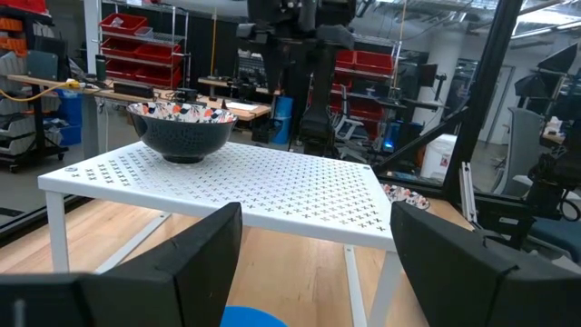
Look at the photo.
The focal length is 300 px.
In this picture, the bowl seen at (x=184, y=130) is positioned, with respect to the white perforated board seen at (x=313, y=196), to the left.
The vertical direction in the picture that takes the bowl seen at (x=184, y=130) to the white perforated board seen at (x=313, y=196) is down.
